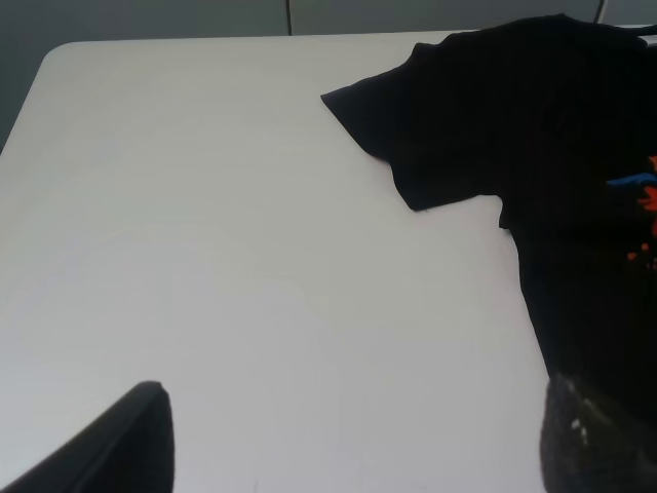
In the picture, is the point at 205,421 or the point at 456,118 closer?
the point at 205,421

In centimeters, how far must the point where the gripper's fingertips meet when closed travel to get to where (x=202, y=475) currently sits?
25.1

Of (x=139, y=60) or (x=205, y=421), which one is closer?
(x=205, y=421)

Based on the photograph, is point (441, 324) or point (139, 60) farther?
point (139, 60)

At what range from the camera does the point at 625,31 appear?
60.7 centimetres

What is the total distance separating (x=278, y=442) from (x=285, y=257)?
0.134m

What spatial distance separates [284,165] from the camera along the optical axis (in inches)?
19.63

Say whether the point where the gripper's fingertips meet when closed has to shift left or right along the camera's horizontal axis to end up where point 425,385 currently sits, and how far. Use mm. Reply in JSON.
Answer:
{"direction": "right", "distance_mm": 52}

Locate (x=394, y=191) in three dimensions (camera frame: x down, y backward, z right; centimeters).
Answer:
(-4.6, -48.3, 4.7)

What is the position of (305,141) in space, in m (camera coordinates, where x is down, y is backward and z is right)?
(-0.091, -0.518, -0.024)

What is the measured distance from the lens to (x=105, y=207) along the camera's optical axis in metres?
0.466

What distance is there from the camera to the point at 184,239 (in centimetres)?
44.9

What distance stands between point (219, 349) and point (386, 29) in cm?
45.0

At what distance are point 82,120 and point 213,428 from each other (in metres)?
0.305

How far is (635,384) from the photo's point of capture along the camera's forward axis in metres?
0.369

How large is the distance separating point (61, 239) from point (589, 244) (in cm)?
37.2

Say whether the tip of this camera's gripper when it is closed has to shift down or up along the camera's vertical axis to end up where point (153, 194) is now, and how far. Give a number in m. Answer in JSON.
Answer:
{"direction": "up", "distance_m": 0.073}

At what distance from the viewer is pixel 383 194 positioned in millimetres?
481

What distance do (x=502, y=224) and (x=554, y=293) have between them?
0.228 ft

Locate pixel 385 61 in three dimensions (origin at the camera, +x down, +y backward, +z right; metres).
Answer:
(-0.179, -0.592, 0.048)

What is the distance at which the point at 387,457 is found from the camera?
0.350 meters

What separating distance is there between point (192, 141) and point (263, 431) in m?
0.260

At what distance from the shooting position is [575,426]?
10.7 centimetres

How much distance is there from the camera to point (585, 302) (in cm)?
40.6

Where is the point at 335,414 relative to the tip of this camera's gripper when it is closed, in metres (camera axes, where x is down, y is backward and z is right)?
(0.066, -0.242, -0.003)
